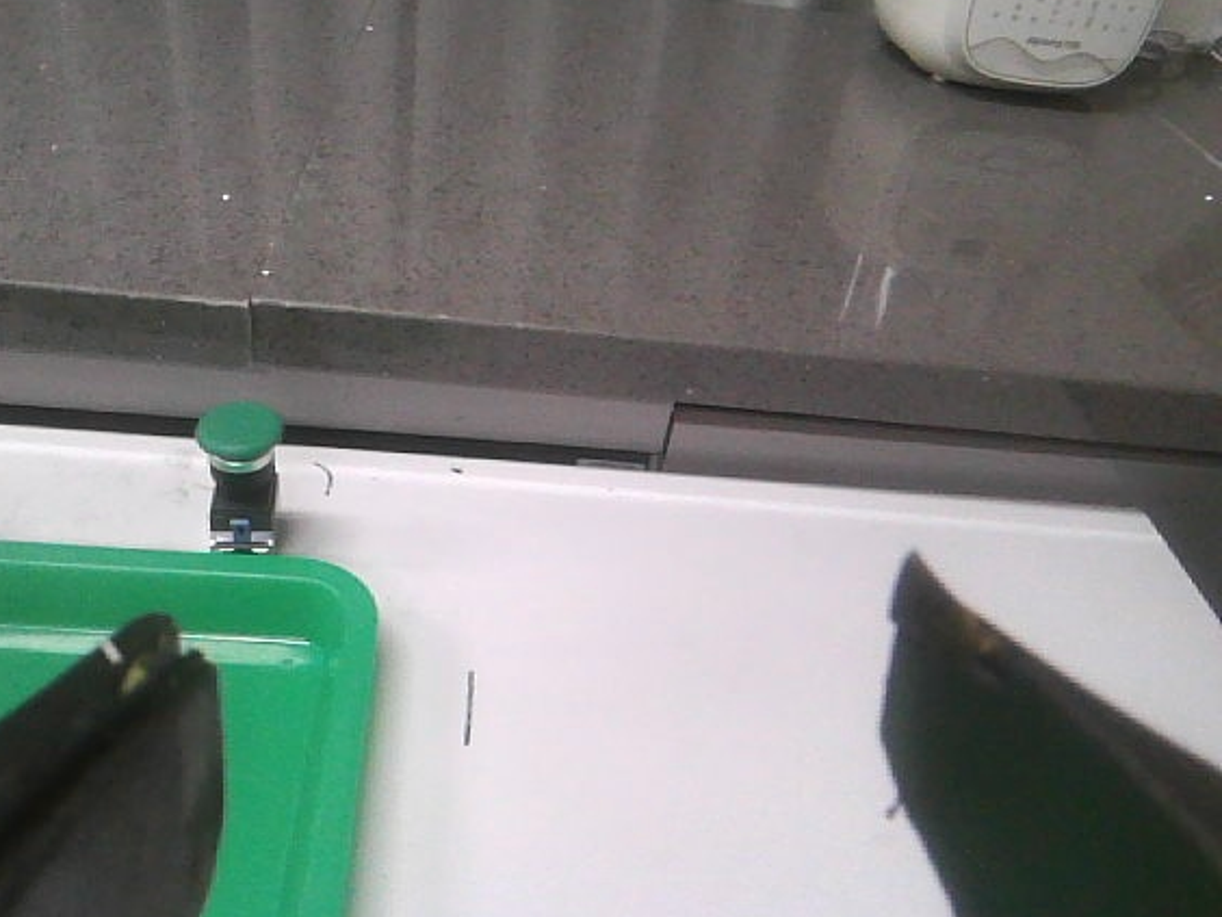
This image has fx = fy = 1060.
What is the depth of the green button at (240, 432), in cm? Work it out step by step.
Physical size ≈ 3.7 cm
Endpoints: (196, 432), (280, 432)
Size in the image = 280 - 196 = 84 px
Depth = focal length · physical size / size in the image = 1060 · 3.7 / 84 = 46.7 cm
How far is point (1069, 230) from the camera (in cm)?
71.3
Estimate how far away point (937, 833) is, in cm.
10.4
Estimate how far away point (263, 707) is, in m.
0.452
